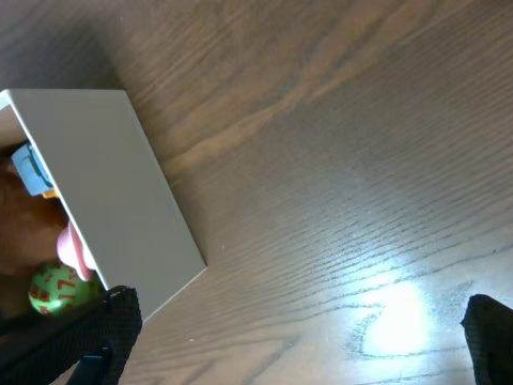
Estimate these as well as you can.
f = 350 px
forward gripper travel left to the green ball near (59, 292)	183mm.
lateral correction for the green ball near (59, 292)	229mm left.
forward reach from the fingertips to the pink soft toy near (75, 256)	185mm.
left or right from the fingertips to the pink soft toy near (75, 256)	Left.
